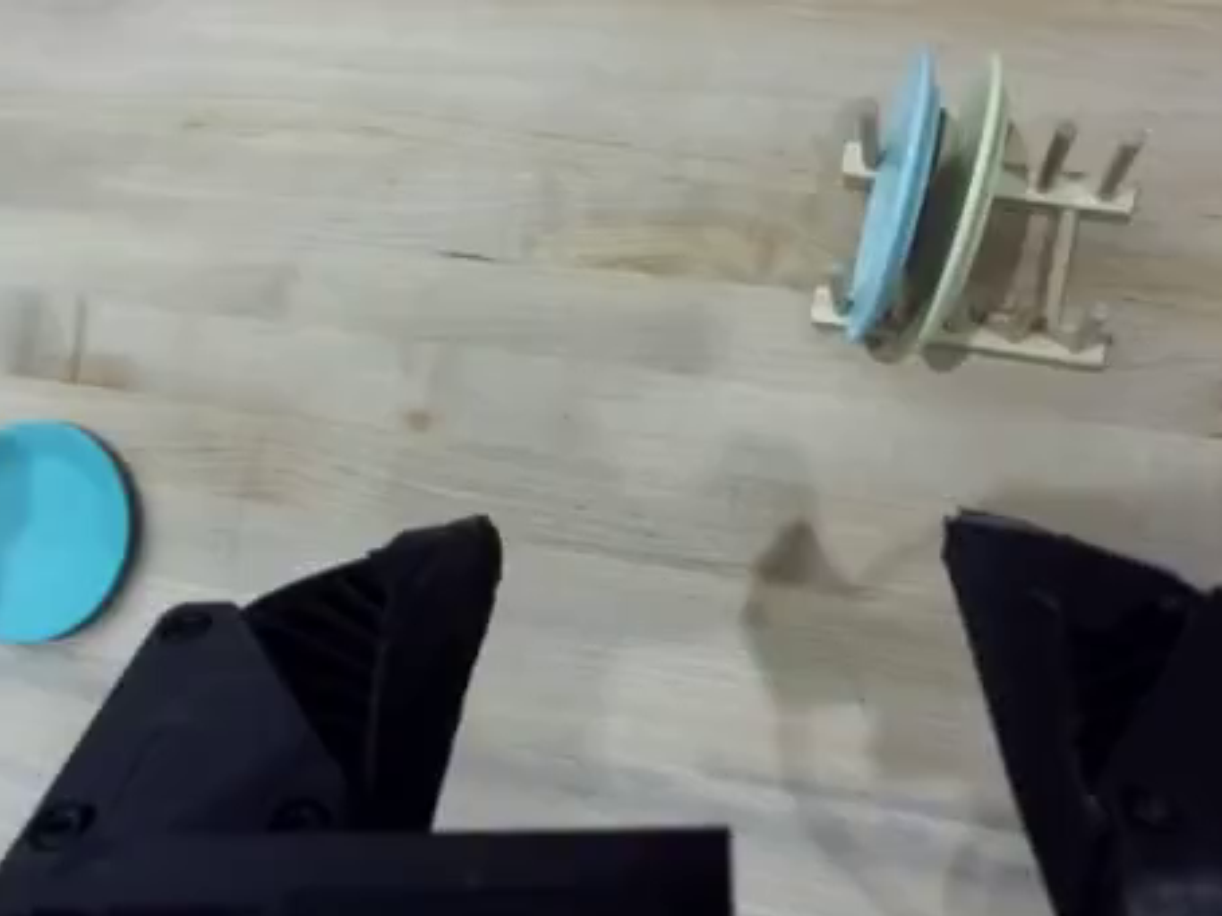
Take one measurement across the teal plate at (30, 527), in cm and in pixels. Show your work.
Actual size ~ 11.6 cm
Edges: (36, 423), (36, 643)
Size in the image = 643 - 423 = 220 px
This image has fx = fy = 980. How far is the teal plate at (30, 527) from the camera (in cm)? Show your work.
Distance = focal length * actual size / size in the image = 980 * 11.6 / 220 = 51.7 cm
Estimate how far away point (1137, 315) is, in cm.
43.1
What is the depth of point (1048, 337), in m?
0.42
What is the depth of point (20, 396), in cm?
52.8
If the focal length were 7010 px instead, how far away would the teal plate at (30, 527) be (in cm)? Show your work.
Distance = focal length * actual size / size in the image = 7010 * 11.6 / 220 = 369.6 cm
